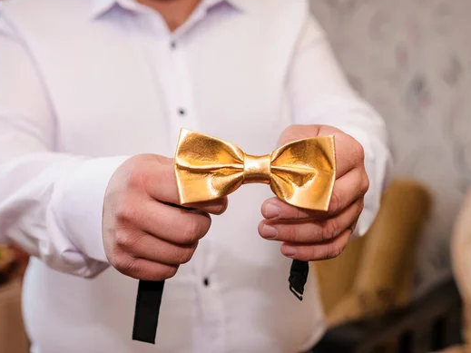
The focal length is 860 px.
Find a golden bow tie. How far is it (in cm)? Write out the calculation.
Location: (238, 169)
Edges: (174, 165), (334, 174)
Apparent size = sqrt((334 - 174)^2 + (174 - 165)^2) = 160 px
Real size: about 11.5 cm
Distance = focal length * real size / apparent size = 860 * 11.5 / 160 = 61.8 cm
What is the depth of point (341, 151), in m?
0.663
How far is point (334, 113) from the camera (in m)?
0.865
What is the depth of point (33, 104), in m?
0.840
